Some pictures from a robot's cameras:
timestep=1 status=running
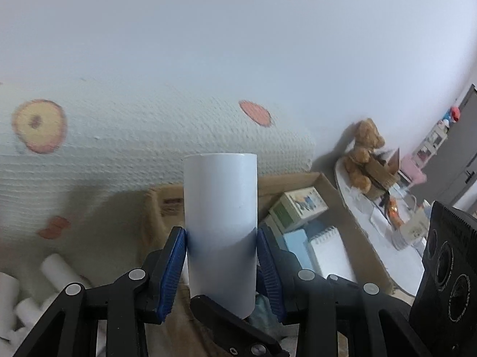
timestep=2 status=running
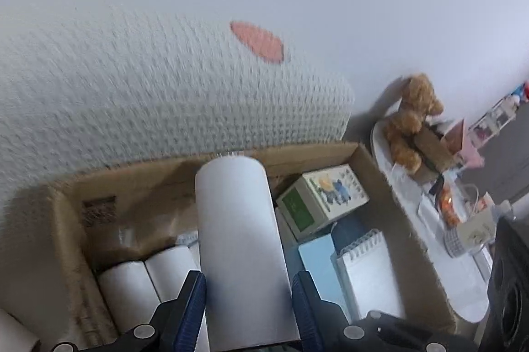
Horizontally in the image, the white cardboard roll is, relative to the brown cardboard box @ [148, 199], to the right.
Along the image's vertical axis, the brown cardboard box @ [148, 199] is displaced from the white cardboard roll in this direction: up.
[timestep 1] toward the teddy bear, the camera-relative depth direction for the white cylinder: farther
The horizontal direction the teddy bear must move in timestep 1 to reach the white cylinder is left.
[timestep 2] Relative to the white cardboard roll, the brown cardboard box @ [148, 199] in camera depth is farther.
